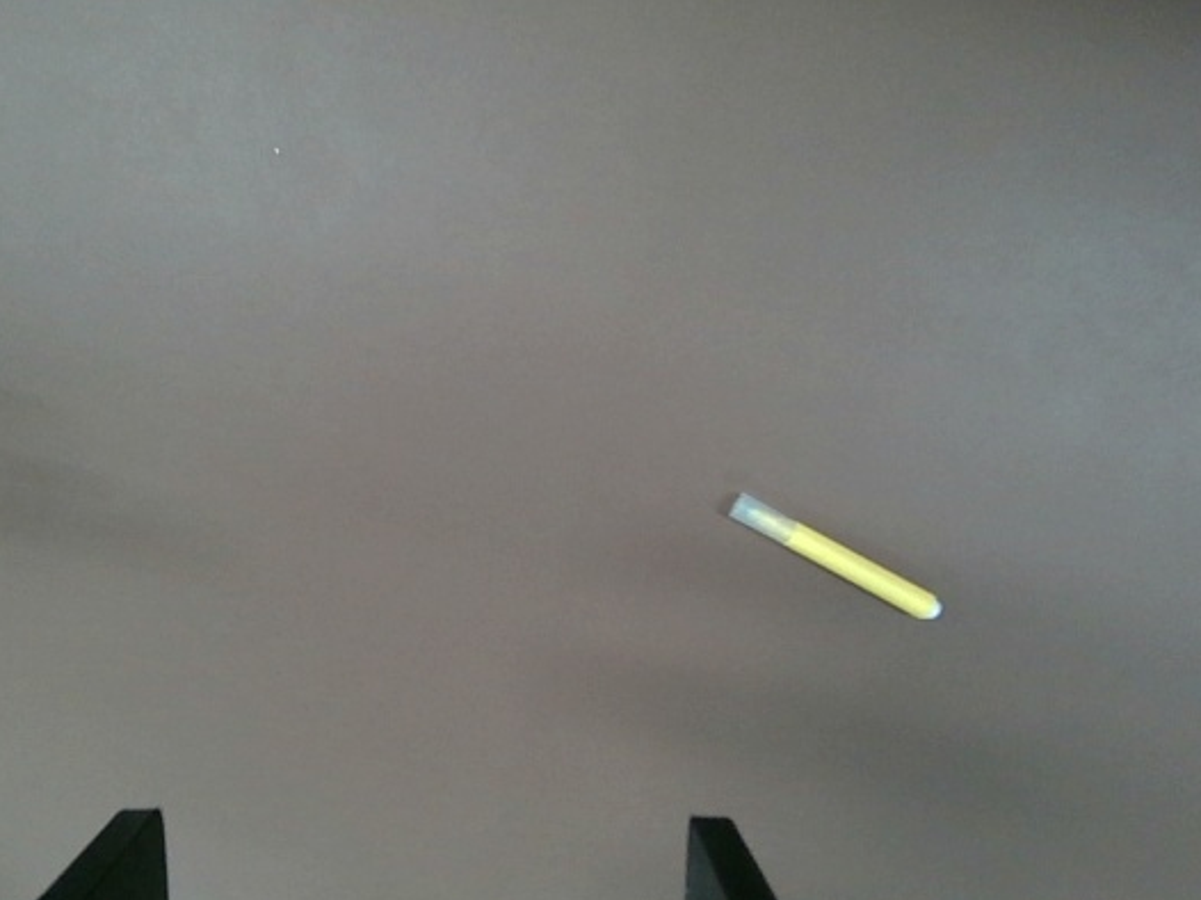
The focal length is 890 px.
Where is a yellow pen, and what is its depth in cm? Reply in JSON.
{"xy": [861, 572], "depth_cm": 50.8}
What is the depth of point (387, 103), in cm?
48.2
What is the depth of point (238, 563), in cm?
54.8
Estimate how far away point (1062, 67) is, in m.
0.449
